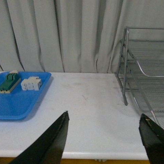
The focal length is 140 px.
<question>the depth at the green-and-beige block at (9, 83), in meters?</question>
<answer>Around 0.616 meters</answer>
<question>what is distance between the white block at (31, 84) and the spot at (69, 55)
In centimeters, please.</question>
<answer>Around 23.2 centimeters</answer>
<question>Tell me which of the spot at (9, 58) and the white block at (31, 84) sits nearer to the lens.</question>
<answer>The white block at (31, 84)</answer>
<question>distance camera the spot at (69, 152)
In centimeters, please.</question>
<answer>Around 35.4 centimeters</answer>
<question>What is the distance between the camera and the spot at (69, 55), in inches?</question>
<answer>Around 27.5 inches</answer>
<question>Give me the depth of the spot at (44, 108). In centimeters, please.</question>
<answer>Around 50.6 centimeters</answer>
